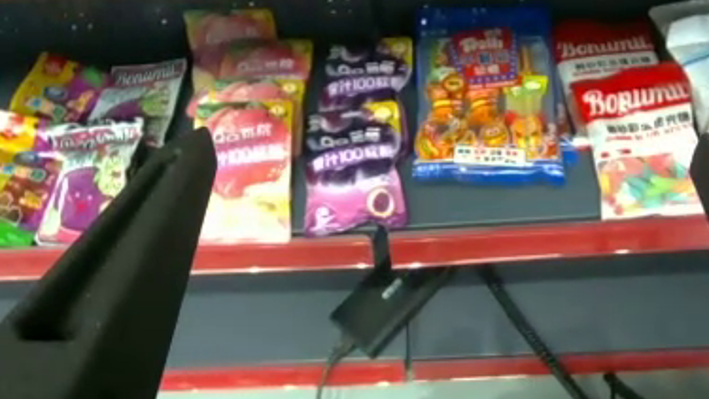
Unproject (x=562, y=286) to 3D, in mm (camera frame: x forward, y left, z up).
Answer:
(988, -342, -145)

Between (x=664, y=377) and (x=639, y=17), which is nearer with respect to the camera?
(x=639, y=17)

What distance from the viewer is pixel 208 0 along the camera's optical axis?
2.568 ft

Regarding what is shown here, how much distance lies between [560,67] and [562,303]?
0.436 m

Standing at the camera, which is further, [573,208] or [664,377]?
[664,377]

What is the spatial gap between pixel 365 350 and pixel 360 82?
0.426m

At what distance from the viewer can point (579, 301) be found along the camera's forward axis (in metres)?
0.977

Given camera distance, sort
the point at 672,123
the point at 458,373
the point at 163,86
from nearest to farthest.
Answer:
1. the point at 672,123
2. the point at 163,86
3. the point at 458,373

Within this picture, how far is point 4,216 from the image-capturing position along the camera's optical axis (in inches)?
29.82

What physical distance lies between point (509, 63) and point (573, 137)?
113mm

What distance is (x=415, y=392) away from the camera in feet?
3.377

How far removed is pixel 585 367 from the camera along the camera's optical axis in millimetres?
953

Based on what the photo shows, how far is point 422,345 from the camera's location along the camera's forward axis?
3.247 ft

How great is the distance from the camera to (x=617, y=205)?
2.055 ft

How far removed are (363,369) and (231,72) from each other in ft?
1.660

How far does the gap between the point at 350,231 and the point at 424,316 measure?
15.67 inches

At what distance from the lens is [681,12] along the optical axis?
2.289 ft

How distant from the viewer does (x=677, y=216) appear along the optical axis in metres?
0.618

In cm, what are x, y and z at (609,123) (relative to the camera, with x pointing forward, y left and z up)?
(63.6, -27.4, 7.9)

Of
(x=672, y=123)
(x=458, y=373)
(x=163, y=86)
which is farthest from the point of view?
(x=458, y=373)

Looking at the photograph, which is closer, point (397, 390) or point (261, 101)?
point (261, 101)

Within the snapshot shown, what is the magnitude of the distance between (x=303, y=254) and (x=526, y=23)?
1.248 ft

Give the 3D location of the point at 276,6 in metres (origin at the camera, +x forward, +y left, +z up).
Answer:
(0.775, 0.094, 0.238)
